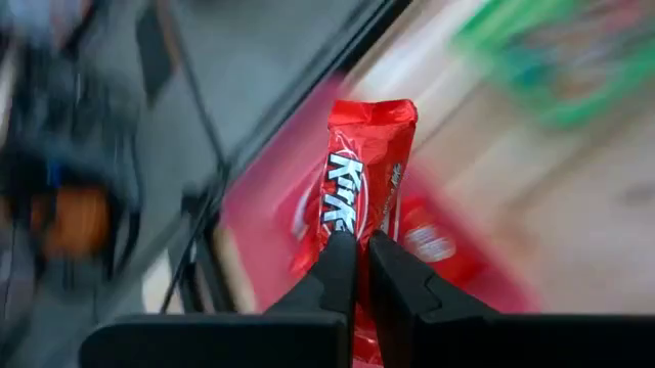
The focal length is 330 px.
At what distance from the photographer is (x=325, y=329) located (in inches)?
1.37

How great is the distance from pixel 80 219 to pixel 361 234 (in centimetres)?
290.8

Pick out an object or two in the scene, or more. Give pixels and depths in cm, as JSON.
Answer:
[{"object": "pink bin", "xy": [268, 221], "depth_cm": 40.3}, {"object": "red KitKat", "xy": [365, 168], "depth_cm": 10.3}]

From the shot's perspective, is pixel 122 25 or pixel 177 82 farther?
pixel 122 25

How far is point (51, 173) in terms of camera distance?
240.4 centimetres

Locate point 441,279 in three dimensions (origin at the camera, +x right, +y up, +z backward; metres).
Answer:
(0.024, -0.020, -0.072)

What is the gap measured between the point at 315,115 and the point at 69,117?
3.254m

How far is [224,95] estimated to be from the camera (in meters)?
2.157

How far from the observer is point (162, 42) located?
297.2 cm

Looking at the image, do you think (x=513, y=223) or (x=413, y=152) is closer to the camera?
(x=513, y=223)

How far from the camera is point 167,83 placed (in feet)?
8.928

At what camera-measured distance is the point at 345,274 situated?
0.074m

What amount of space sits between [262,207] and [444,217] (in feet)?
0.690

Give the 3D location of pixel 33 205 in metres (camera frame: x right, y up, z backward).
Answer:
(-2.094, -0.133, -2.310)

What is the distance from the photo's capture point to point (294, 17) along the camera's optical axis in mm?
1917

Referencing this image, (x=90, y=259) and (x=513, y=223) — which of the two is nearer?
(x=513, y=223)

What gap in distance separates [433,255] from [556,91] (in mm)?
154

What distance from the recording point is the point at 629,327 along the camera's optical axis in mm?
35
